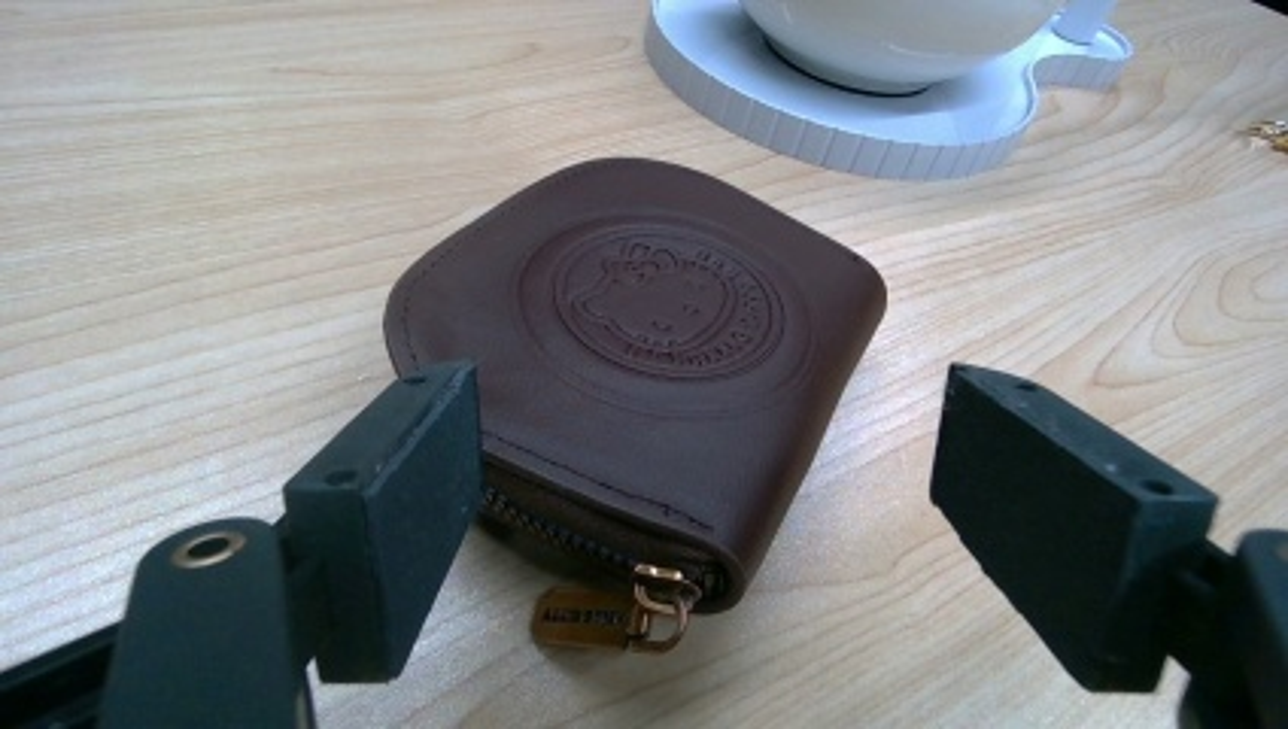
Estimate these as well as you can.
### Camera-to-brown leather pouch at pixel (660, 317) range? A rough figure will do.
5 in

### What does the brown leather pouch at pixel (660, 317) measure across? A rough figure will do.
3 in

